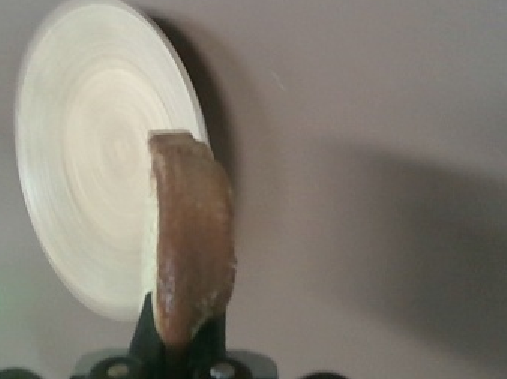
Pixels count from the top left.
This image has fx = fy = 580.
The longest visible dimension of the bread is 1.9 inches.
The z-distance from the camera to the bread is 4.9 inches.
